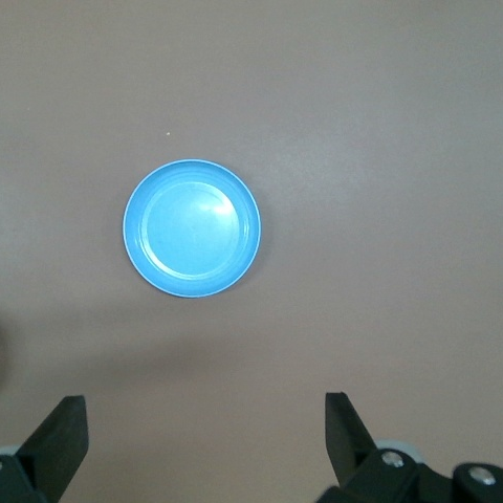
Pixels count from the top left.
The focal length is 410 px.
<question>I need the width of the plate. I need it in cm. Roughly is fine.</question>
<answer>19 centimetres</answer>
